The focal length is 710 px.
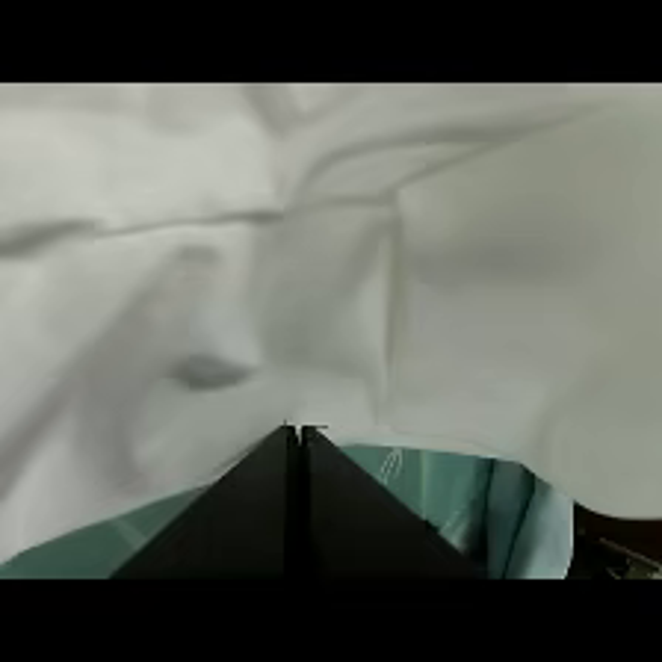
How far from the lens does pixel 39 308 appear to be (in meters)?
0.152

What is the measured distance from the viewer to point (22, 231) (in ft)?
0.460
